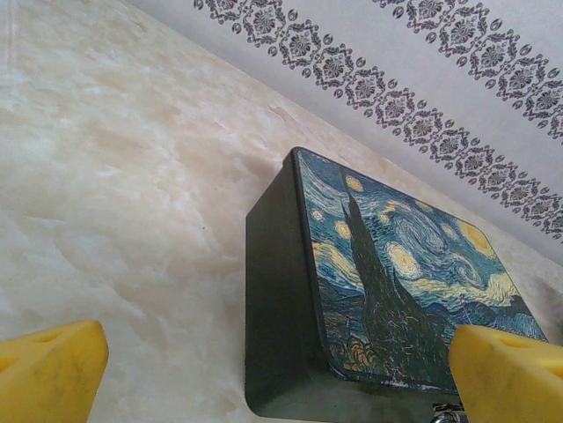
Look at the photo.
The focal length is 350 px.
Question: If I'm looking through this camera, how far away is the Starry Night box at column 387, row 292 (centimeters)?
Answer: around 21.9 centimeters

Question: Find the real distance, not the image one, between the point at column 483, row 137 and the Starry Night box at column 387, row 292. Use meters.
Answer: around 0.474 meters

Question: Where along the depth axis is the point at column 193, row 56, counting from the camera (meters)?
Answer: around 0.465 meters

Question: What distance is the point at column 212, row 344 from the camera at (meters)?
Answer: around 0.229 meters

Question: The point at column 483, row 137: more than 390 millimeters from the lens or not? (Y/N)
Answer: Y

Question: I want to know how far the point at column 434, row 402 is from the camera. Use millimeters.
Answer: around 201 millimeters

